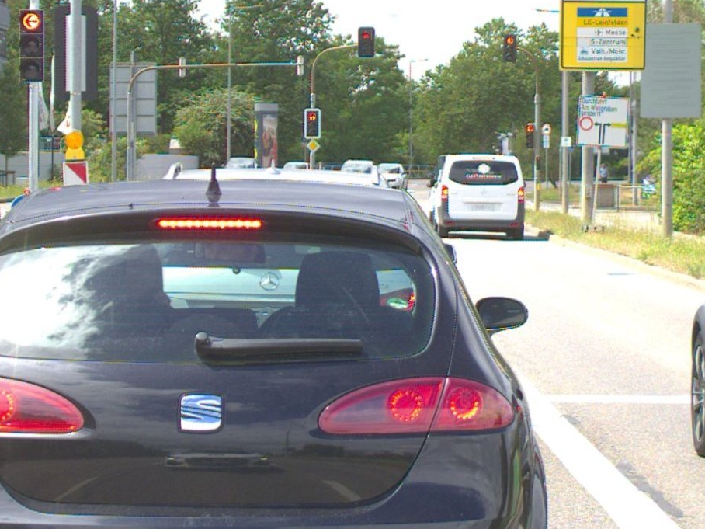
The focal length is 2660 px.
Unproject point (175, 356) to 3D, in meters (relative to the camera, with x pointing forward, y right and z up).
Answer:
(6.84, -0.46, -0.23)

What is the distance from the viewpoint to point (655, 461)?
1384cm

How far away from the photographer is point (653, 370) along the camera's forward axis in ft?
66.0

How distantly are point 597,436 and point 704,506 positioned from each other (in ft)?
10.6

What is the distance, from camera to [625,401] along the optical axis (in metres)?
17.3

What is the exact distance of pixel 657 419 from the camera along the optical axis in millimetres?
16280

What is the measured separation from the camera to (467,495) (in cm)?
639

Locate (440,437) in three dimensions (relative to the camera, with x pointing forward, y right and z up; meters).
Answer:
(6.37, 0.21, -0.41)

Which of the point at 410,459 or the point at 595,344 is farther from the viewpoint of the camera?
the point at 595,344

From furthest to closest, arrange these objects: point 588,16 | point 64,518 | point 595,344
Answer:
point 588,16
point 595,344
point 64,518

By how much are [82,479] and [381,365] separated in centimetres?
96

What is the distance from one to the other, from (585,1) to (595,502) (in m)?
55.9

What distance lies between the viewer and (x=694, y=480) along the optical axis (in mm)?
13168

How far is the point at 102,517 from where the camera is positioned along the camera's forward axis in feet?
20.6

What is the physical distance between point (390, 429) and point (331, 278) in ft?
1.34

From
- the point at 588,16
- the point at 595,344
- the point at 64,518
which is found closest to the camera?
the point at 64,518

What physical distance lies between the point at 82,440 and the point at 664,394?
11984 millimetres

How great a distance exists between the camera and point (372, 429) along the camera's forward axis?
253 inches

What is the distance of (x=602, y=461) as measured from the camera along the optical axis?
1383cm

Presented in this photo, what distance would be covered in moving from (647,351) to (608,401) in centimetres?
459

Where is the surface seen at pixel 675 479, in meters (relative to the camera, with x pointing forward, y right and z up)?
(13.02, 1.58, -1.04)
